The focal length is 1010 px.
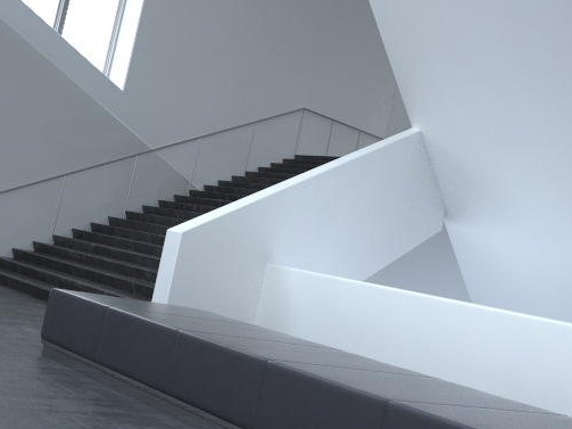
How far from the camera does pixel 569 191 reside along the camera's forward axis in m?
13.8

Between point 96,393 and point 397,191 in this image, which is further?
point 397,191

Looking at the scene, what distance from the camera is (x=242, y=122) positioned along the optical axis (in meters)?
21.9

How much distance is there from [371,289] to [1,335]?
13.0ft

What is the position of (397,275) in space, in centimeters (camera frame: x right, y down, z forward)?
(271, 150, 2454)

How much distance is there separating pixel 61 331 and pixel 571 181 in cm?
767

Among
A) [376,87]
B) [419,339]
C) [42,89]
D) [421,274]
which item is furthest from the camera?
[376,87]

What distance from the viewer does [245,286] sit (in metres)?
13.0

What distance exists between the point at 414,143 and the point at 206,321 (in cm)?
892

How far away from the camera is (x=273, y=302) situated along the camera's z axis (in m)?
13.1

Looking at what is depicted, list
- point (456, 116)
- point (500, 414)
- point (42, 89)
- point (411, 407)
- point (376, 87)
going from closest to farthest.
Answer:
point (411, 407), point (500, 414), point (456, 116), point (42, 89), point (376, 87)

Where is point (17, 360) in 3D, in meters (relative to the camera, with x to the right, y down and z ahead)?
(-2.12, 1.15, 8.43)

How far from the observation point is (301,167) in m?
21.7

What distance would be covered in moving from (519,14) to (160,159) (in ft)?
32.9

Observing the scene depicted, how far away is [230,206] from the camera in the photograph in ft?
41.8

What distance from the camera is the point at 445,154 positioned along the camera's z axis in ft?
54.1

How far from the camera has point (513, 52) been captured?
12.6 meters

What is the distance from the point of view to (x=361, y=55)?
974 inches

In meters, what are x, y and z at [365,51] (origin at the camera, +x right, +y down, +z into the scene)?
(1.97, -4.04, 24.86)

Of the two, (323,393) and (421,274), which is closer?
(323,393)

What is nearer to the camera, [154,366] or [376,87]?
[154,366]

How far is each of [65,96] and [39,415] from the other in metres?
12.8

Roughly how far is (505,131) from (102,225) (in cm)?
799
